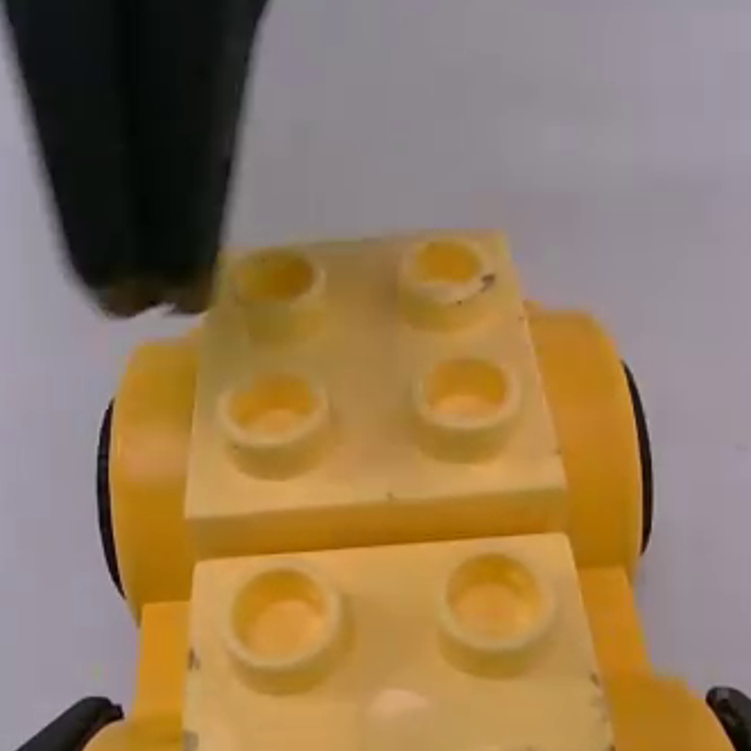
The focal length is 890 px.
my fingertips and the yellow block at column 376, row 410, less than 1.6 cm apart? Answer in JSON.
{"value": false}
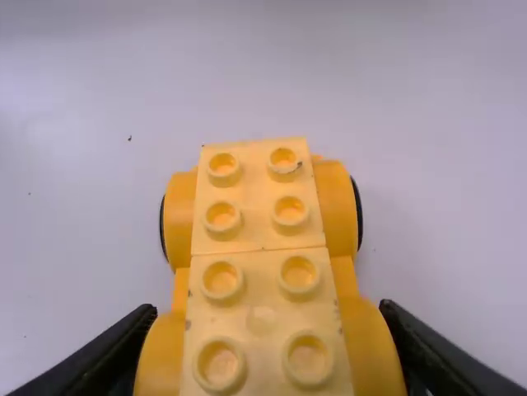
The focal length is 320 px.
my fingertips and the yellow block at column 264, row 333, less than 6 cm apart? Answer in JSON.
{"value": true}
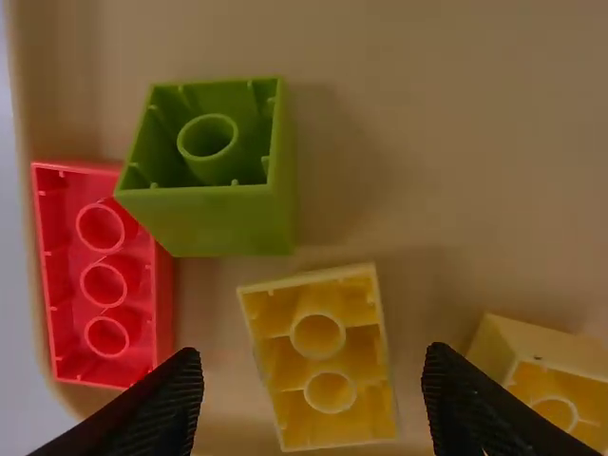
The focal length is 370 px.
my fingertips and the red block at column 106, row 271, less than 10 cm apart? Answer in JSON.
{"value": true}
